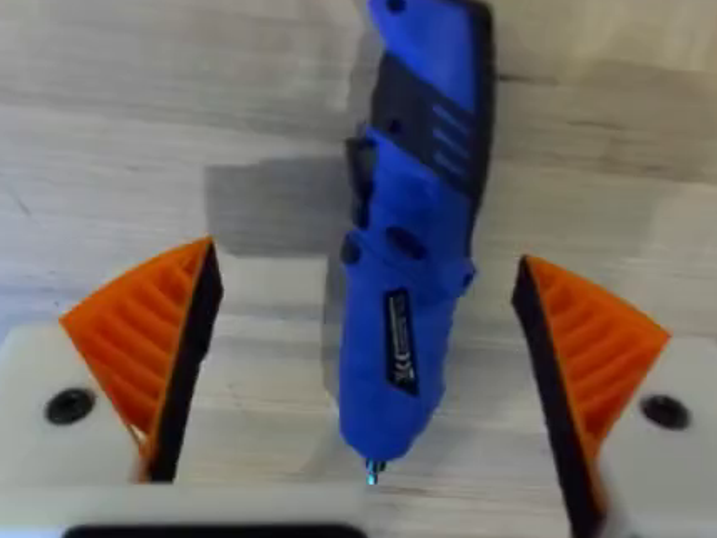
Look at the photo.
Input: The point at (x=498, y=102) — depth?
(A) 0.15 m
(B) 0.24 m
(C) 0.40 m
Output: (B)
Input: Let me know the depth of the point at (x=400, y=76).
(A) 0.13 m
(B) 0.21 m
(C) 0.08 m
(D) 0.33 m
Output: (B)
Input: Figure out whether the point at (x=610, y=218) or the point at (x=462, y=480) is nearer the camera.
(A) the point at (x=462, y=480)
(B) the point at (x=610, y=218)
Output: (B)
Input: How far into the scene is the point at (x=177, y=106), counting from the camera?
(A) 1.57 m
(B) 0.45 m
(C) 0.24 m
(D) 0.84 m
Output: (C)
